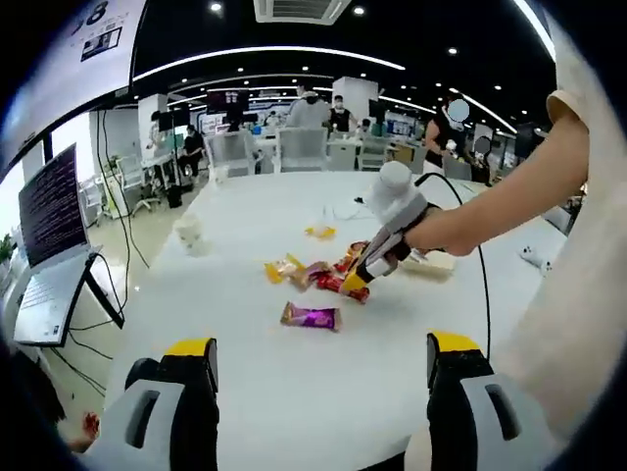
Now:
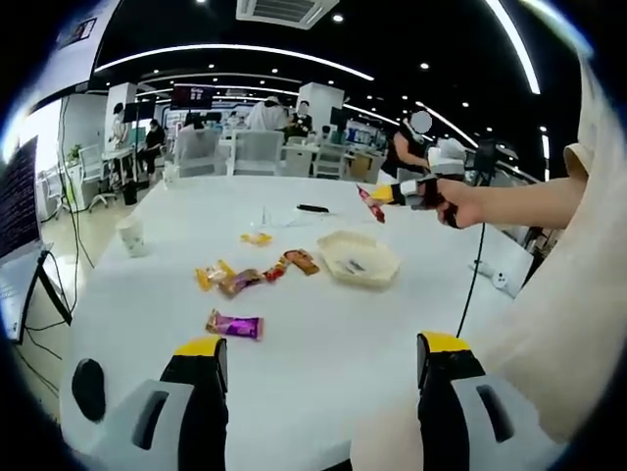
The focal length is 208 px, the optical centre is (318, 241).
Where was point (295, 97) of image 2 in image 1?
[329, 93]
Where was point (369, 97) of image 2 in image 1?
[403, 87]
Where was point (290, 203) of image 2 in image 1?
[347, 197]
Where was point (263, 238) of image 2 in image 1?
[327, 232]
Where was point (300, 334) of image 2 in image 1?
[375, 323]
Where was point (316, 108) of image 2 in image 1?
[353, 102]
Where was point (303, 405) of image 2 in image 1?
[381, 393]
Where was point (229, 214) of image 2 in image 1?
[288, 209]
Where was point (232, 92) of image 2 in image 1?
[265, 93]
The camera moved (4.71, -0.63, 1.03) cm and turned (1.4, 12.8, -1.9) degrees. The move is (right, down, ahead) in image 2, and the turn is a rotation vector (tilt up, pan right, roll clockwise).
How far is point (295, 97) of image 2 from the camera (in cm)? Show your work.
Same point in image 1: (329, 93)
Lens distortion: too large to triangulate
Estimated depth ≈ 522.5 cm
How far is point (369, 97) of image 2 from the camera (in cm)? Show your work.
Same point in image 1: (403, 87)
Lens distortion: too large to triangulate
Estimated depth ≈ 497.2 cm
